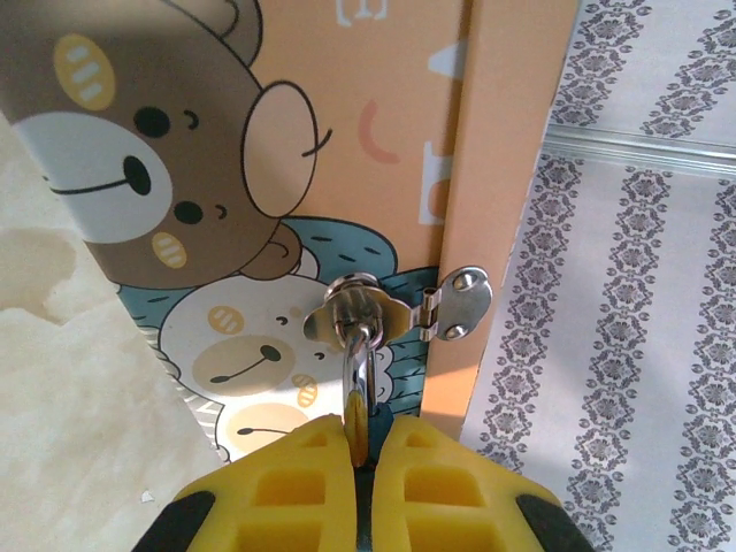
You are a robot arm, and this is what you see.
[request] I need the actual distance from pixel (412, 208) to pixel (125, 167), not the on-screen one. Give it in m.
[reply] 0.043 m
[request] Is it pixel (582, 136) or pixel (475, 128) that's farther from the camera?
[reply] pixel (582, 136)
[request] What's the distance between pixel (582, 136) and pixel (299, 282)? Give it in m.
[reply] 0.801 m
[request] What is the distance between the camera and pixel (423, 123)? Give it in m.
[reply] 0.063 m
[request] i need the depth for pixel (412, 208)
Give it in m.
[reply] 0.073 m
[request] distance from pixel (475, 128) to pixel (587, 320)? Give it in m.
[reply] 0.728 m
